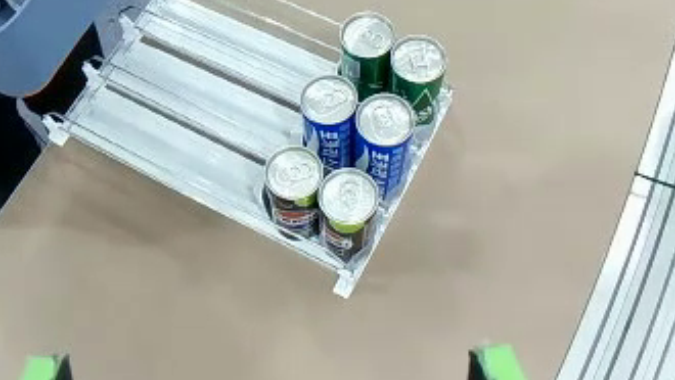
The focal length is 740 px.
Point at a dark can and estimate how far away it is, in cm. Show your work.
Location: (348, 193)
Edge pixels: (322, 214), (375, 214)
Span in the image = 375 − 322 = 53 px
True span ≈ 4.5 cm
Depth = focal length × true span ÷ span in the image = 740 × 4.5 ÷ 53 = 62.8 cm
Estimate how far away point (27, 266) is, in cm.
74.8
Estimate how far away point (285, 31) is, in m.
0.850
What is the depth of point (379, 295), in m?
0.706
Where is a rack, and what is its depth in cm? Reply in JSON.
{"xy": [191, 101], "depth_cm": 81.7}
